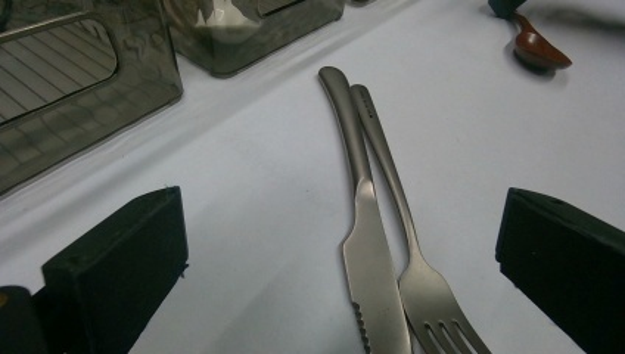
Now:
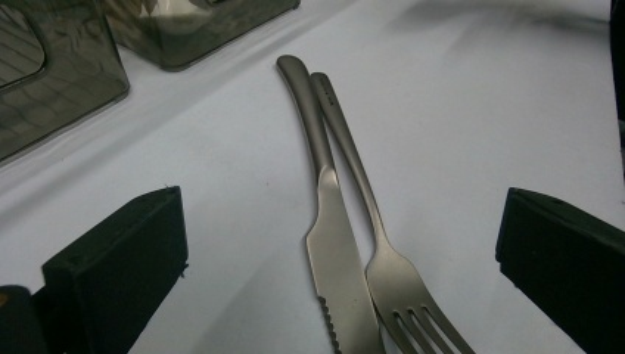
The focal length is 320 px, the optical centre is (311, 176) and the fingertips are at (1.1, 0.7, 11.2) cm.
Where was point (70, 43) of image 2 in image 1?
[137, 52]
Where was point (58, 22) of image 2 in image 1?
[129, 33]
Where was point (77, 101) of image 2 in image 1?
[137, 103]
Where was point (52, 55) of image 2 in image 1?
[122, 63]
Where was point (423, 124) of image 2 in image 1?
[461, 140]
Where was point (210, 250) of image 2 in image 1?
[250, 249]
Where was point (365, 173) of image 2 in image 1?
[401, 186]
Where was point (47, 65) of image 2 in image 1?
[118, 72]
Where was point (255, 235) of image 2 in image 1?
[294, 238]
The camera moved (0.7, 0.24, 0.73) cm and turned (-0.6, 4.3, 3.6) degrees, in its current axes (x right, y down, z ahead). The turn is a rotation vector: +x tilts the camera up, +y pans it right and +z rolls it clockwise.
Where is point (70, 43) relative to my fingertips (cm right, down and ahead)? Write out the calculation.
Same point in image 1: (137, 52)
Lens distortion: small
Corrected for the turn = (137, 52) rotated by (0.6, -4.3, -3.6) degrees = (96, 55)
Parallax in x = 96 - 70 = 26 px
Pixels from centre = 96 - 311 = -215 px
Depth = (focal length * move right - pixels from centre * move ahead) / parallax = (320 * 0.7 - (-215) * 0.73) / 26 = (224 - (-156.95)) / 26 = 380.95 / 26 = 14.7 cm
Right of the camera ≈ -11.2 cm
Down from the camera ≈ -6.2 cm
Offset = (right, down, depth) - fingertips = (-11.2, -6.2, 14.7) - (1.1, 0.7, 11.2) = (-12.3, -6.9, 3.5) cm
Would the fingertips close on that exact spot? no
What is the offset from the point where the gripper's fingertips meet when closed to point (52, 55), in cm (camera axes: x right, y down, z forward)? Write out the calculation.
Same point in image 1: (122, 63)
Lens distortion: small
Corrected for the turn = (122, 63) rotated by (0.6, -4.3, -3.6) degrees = (80, 67)
Parallax in x = 80 - 52 = 28 px
Pixels from centre = 80 - 311 = -231 px
Depth = (focal length * move right - pixels from centre * move ahead) / parallax = (320 * 0.7 - (-231) * 0.73) / 28 = (224 - (-168.63)) / 28 = 392.63 / 28 = 14.0 cm
Right of the camera = (x - centre x) * depth / focal length = (52 - 311) * 14.0 / 320 = -11.3 cm
Down from the camera = (y - centre y) * depth / focal length = (55 - 176) * 14.0 / 320 = -5.3 cm
Offset = (right, down, depth) - fingertips = (-11.3, -5.3, 14.0) - (1.1, 0.7, 11.2) = (-12.4, -6.0, 2.8) cm
Would the fingertips close on that exact spot? no
